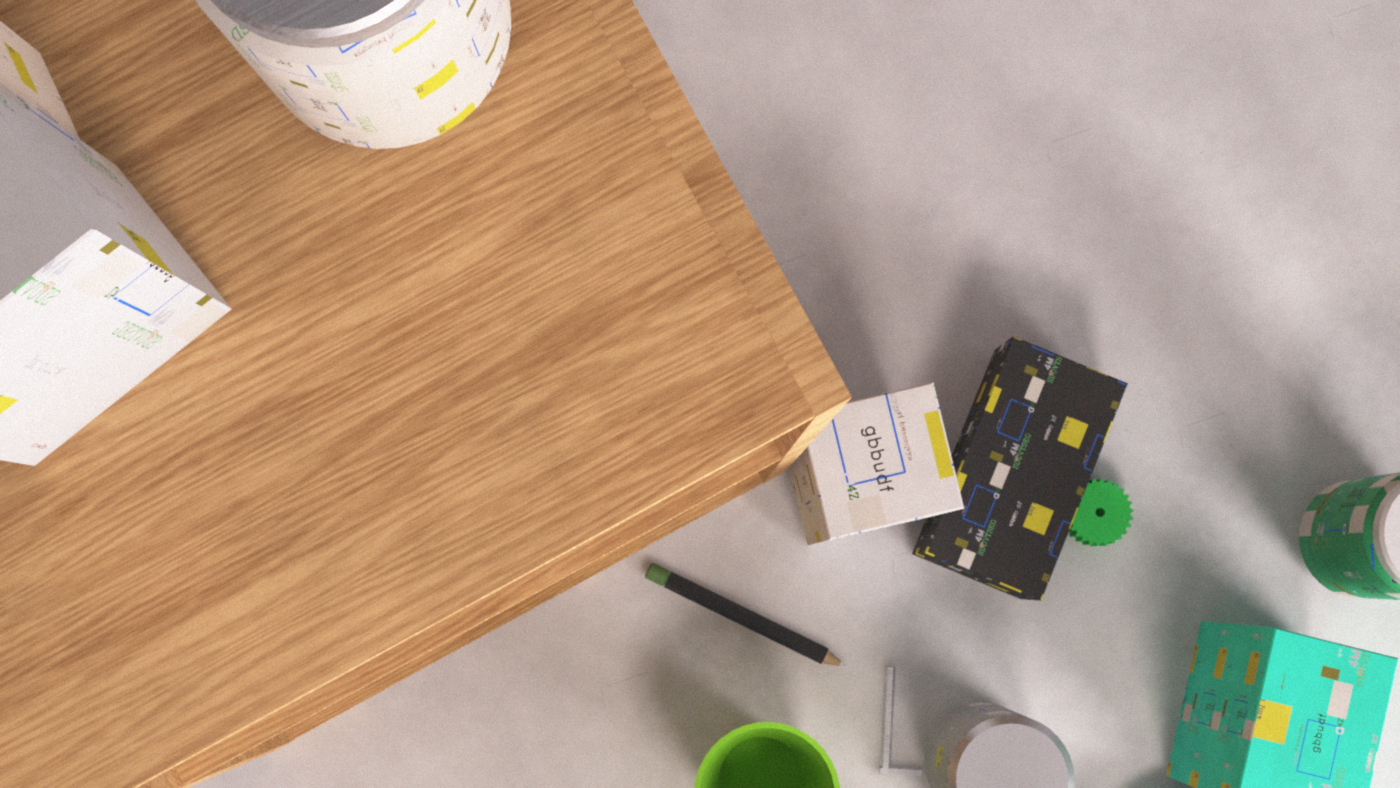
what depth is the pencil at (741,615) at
The pencil at (741,615) sits about 4.1 feet away.
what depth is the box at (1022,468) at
The box at (1022,468) sits about 3.9 feet away.
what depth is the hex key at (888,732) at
The hex key at (888,732) sits about 4.1 feet away.
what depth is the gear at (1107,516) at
The gear at (1107,516) sits about 4.1 feet away.
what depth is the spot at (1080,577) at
The spot at (1080,577) sits about 4.2 feet away.
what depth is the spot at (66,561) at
The spot at (66,561) sits about 2.4 feet away.
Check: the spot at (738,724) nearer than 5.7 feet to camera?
Yep
